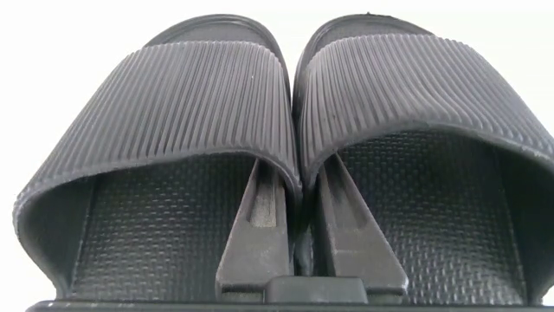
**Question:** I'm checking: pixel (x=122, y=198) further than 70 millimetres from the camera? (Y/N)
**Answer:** Y

